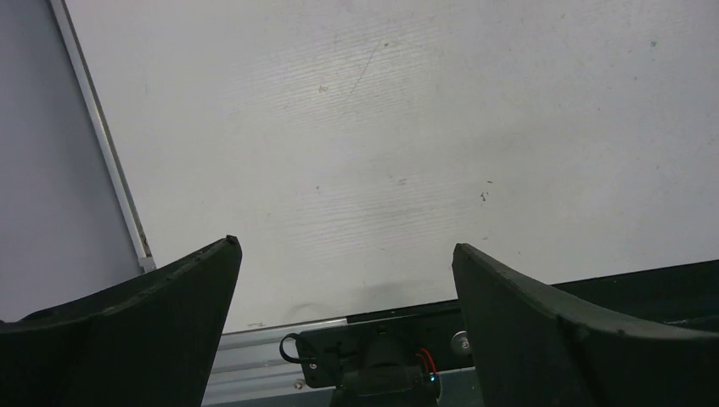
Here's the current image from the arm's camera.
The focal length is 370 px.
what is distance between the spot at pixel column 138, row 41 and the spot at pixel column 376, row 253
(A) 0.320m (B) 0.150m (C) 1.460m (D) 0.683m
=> A
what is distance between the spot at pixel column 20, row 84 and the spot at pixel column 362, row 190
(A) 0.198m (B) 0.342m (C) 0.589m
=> B
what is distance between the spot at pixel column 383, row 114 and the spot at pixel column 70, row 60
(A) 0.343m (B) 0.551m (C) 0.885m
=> A
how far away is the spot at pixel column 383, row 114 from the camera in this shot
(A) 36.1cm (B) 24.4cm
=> A
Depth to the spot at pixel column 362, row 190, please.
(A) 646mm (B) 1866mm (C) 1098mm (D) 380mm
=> D
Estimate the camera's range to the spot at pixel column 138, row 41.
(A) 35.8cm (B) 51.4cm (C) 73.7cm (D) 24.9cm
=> A
